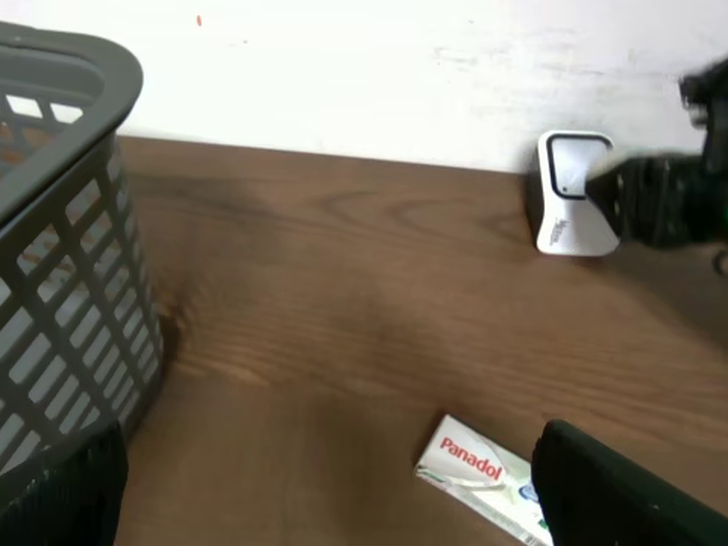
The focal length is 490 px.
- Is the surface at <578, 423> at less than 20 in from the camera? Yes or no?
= Yes
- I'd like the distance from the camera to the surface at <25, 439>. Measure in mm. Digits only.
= 248
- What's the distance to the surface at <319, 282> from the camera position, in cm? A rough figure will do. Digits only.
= 51
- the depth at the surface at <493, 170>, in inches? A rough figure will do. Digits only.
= 25
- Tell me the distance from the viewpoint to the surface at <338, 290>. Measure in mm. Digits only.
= 509
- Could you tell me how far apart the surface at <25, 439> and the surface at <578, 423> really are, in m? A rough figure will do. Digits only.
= 0.41
